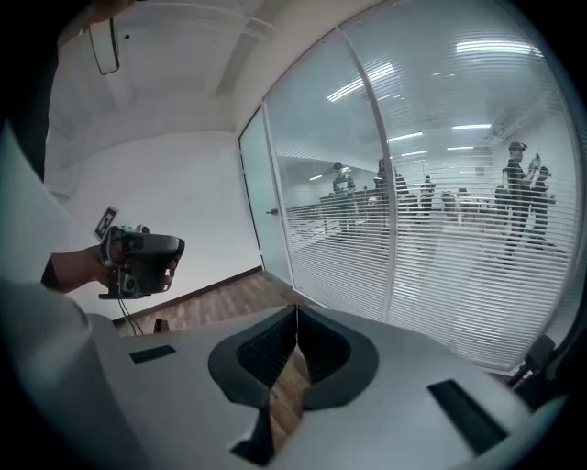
What is the depth value of the point at x=260, y=298 (centimeters)? Answer: Approximately 148 cm
Camera distance of the point at x=240, y=118 (centimeters)? Answer: Approximately 159 cm
Need the camera-distance difference: the point at x=255, y=278 minus the point at x=272, y=227. Answer in centimeters. Answer: Approximately 37 cm
How far is the point at x=302, y=247 from where the picture was taken (centimeters)? Answer: Approximately 124 cm
At what distance from the camera does the point at x=342, y=268 appear (centimeters)? Answer: Approximately 94 cm
Estimate how far from the lens the point at x=273, y=295 is. Answer in centimeters. Answer: Approximately 151 cm
Based on this photo, what's the distance between the point at x=302, y=247 and the point at x=255, y=278 (centimeters)? Answer: Approximately 111 cm
